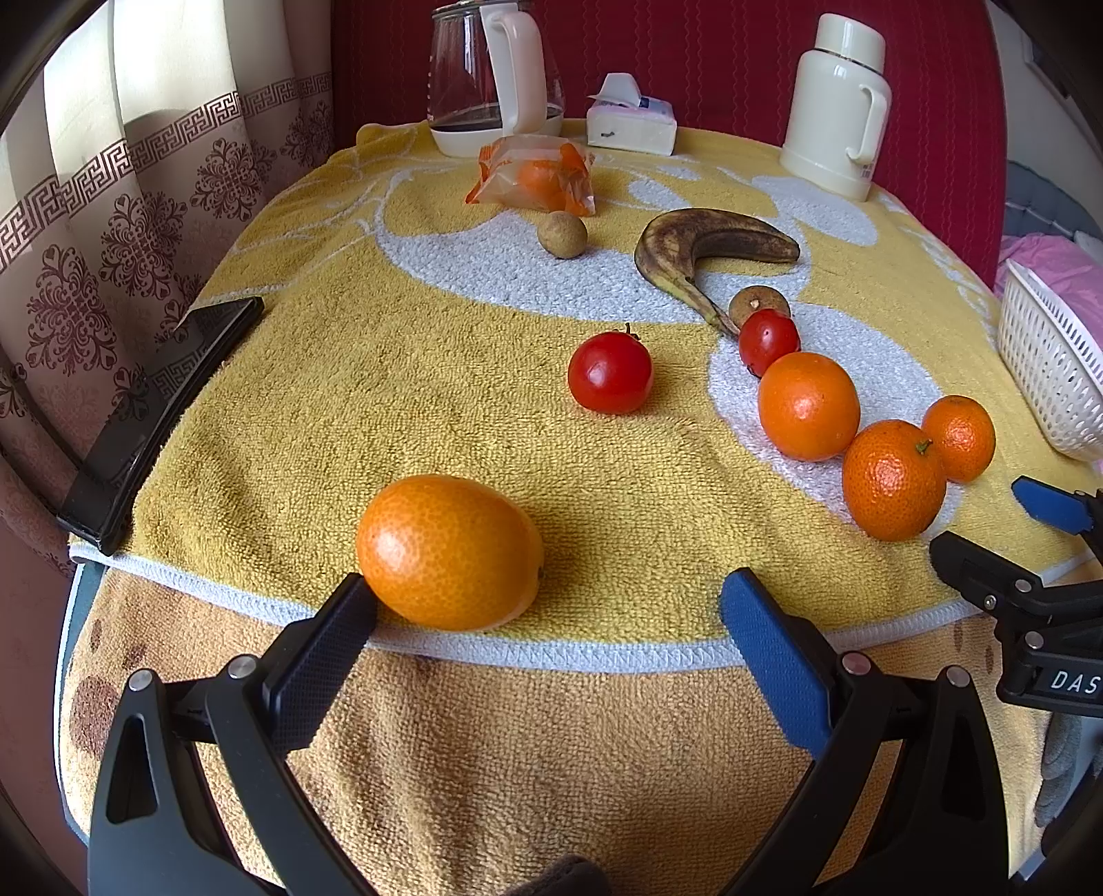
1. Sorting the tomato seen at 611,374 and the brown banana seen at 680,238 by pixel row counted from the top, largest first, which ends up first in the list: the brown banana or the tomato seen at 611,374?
the tomato
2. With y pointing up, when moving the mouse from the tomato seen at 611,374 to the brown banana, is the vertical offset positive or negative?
positive
